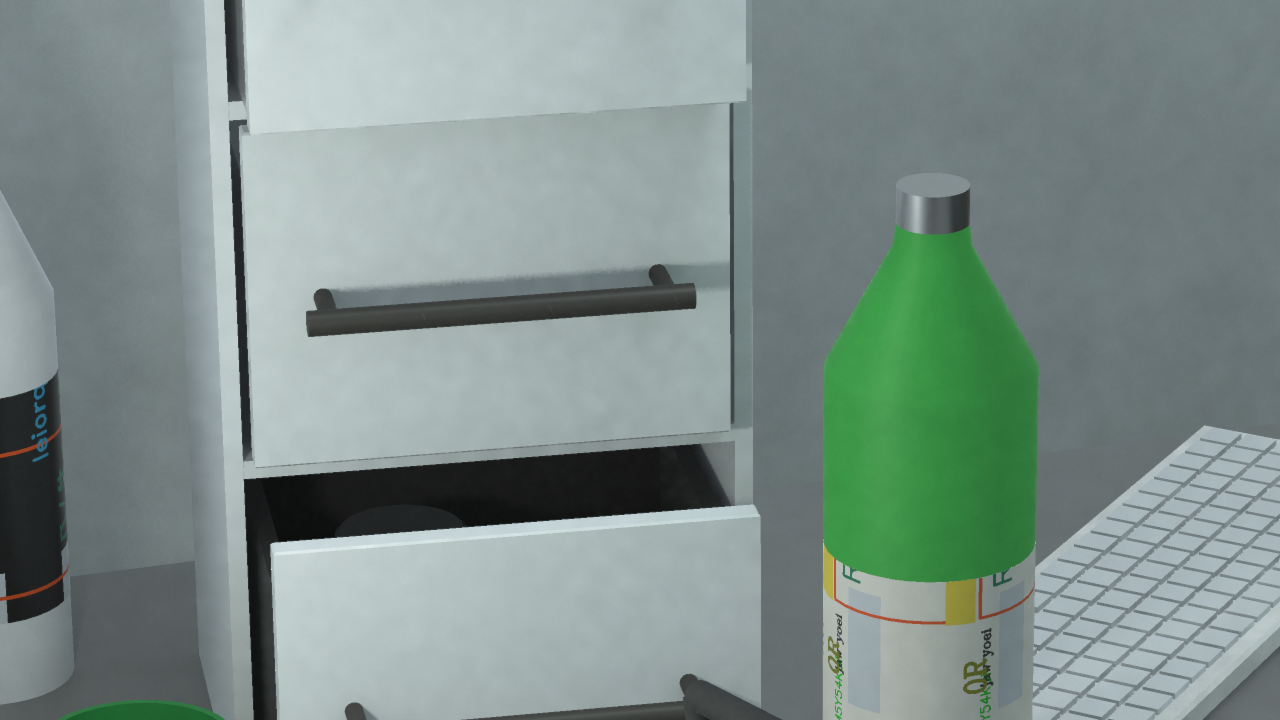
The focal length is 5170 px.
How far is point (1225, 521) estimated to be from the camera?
98.77 inches

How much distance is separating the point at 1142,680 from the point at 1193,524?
182 millimetres

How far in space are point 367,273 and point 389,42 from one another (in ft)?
0.389

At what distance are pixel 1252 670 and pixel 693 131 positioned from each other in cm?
41.5

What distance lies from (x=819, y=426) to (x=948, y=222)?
88.3cm

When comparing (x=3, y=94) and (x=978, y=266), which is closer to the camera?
(x=978, y=266)

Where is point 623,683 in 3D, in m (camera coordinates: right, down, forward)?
(-0.007, 0.136, 2.178)

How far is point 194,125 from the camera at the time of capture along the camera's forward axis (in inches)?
87.18

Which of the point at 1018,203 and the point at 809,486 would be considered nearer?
the point at 809,486

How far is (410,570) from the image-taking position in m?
2.142

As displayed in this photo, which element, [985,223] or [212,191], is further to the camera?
[985,223]

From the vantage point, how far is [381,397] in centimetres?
218.2

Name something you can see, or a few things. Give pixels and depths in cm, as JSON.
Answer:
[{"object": "keyboard", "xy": [1165, 589], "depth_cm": 243.4}]

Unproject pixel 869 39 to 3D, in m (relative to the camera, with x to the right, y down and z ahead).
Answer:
(0.128, -0.179, 2.881)

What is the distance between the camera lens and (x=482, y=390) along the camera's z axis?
218.9 cm

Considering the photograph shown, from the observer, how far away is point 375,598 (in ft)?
7.033

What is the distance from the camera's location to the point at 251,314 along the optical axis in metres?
2.158

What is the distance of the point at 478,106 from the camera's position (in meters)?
2.104
